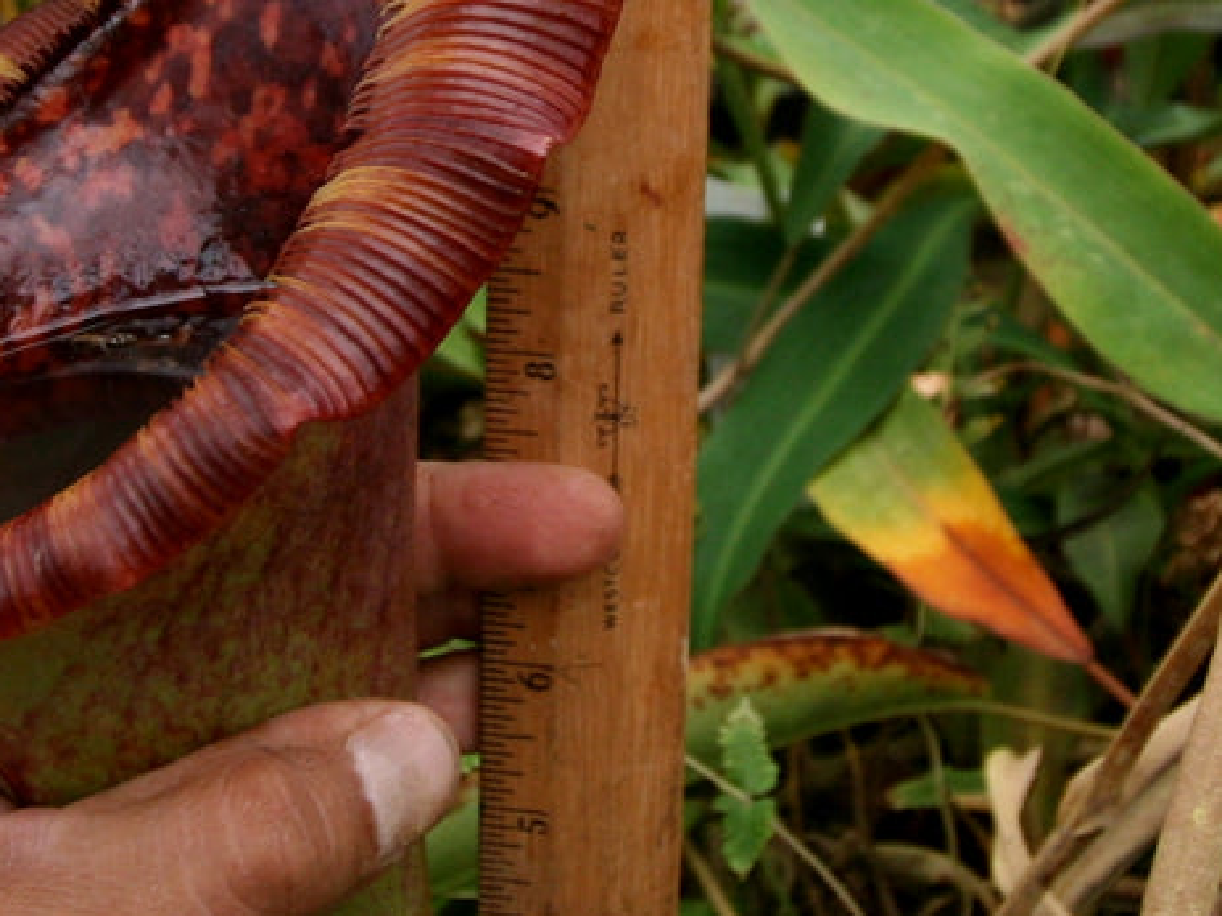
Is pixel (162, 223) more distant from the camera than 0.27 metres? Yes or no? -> Yes
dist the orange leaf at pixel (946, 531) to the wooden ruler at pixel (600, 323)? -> 0.115 metres
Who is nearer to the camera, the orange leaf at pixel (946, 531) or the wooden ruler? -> The wooden ruler
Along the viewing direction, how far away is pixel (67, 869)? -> 0.418 metres
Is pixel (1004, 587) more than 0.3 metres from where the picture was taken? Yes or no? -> Yes
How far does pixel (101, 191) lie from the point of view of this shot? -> 0.485 metres
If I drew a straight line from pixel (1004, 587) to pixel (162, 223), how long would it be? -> 0.180 metres
